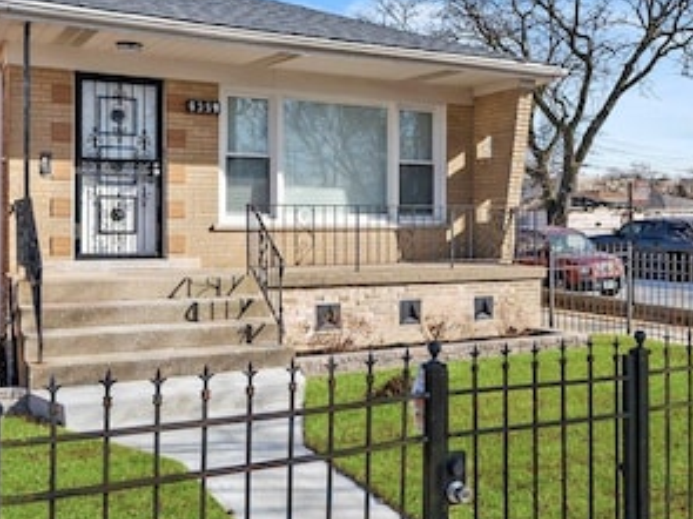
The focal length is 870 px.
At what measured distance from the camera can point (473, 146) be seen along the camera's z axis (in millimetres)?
12501

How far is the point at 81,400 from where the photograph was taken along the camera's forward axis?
7.64 meters

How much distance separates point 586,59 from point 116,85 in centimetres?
2228

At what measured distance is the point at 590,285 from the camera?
57.3 ft

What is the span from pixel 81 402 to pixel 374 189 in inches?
220

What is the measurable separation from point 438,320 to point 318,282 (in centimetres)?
174

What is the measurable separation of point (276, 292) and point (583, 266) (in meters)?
9.52

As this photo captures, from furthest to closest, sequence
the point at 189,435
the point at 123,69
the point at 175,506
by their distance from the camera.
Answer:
the point at 123,69
the point at 189,435
the point at 175,506

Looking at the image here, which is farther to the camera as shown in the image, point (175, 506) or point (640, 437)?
point (175, 506)

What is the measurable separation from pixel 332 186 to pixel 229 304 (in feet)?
9.71

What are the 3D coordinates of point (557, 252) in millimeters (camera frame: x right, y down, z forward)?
(4546, -156, 18388)

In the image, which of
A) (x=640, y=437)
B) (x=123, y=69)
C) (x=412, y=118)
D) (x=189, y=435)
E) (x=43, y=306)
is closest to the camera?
(x=640, y=437)

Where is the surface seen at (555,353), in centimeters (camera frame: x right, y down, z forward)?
(261, 117, 1074)

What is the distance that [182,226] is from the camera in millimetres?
10650

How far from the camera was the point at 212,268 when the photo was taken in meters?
10.7

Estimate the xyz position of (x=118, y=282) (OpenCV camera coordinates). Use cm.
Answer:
(-236, 24, 924)

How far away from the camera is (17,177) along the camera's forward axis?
9.78 metres

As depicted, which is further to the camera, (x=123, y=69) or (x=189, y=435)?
(x=123, y=69)

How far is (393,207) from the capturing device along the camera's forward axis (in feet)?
39.3

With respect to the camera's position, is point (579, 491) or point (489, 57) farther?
point (489, 57)

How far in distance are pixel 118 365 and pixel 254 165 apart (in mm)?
3846

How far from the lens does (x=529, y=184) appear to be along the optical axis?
3371cm

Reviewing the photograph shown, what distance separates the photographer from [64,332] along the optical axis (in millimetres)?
8346
